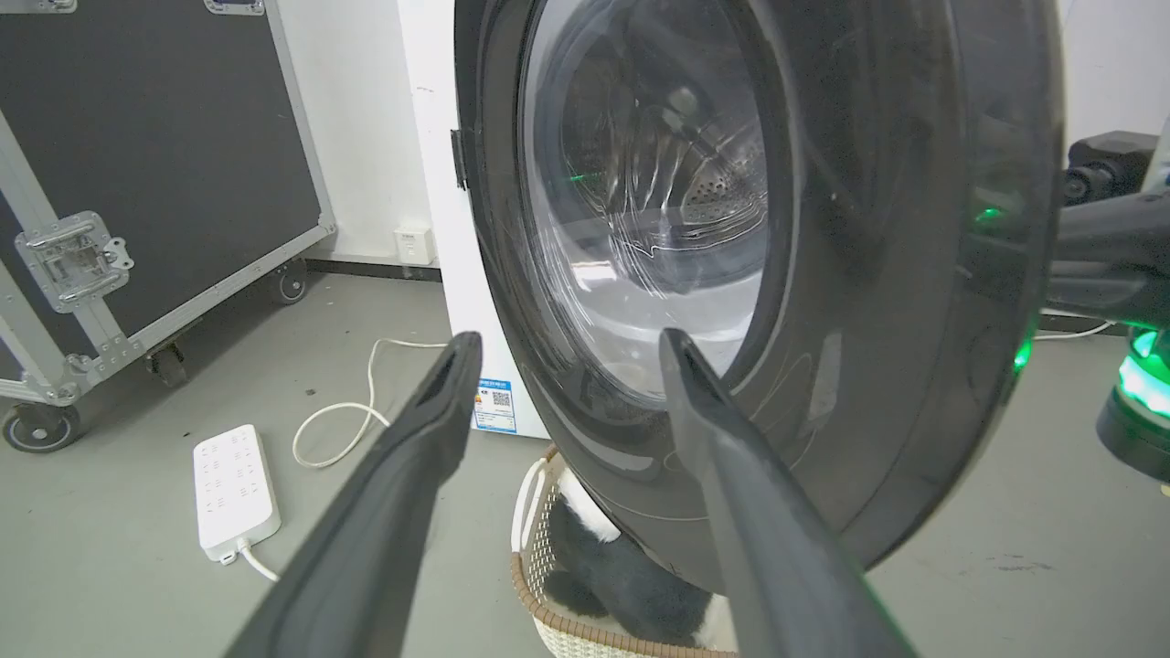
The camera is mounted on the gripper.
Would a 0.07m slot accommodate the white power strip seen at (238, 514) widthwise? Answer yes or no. No
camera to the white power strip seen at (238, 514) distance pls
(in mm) 617mm, roughly.
